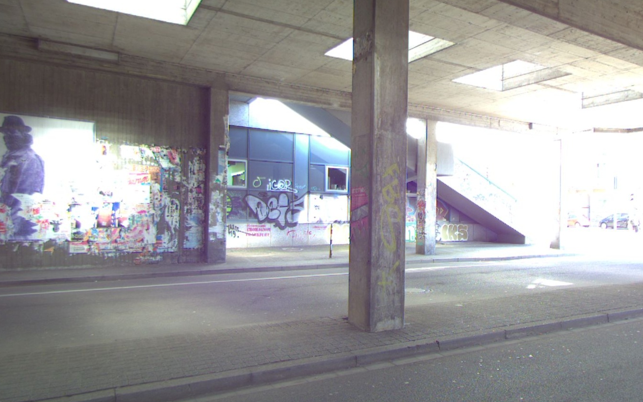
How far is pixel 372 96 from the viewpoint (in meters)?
5.21

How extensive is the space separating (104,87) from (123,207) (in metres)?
2.78

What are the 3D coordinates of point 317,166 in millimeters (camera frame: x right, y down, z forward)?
(-110, -1252, 17969)

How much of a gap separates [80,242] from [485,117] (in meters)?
13.4

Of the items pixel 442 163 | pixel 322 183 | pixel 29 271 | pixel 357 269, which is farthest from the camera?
pixel 322 183

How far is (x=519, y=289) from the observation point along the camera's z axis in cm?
766

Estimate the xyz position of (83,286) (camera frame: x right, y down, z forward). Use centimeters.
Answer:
(-427, 149, 897)

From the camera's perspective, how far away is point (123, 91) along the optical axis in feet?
39.2

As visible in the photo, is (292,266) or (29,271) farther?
(292,266)

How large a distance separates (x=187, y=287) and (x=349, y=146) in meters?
4.79

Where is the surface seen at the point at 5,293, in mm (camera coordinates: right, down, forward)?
(-5184, 1465, 8336)

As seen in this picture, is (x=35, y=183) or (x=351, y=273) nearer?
(x=351, y=273)

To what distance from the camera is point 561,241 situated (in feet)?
61.7

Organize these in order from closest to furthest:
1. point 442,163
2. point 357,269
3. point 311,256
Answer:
point 357,269, point 311,256, point 442,163

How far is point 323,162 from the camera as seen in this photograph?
1808cm

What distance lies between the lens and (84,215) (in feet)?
38.1

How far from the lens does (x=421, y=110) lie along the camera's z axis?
1560 cm

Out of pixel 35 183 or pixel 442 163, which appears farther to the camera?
pixel 442 163

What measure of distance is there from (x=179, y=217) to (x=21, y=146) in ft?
11.8

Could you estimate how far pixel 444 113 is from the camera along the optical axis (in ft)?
52.6

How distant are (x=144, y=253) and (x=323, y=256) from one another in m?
4.73

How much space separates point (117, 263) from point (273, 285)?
4674mm

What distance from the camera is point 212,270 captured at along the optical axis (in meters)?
11.3
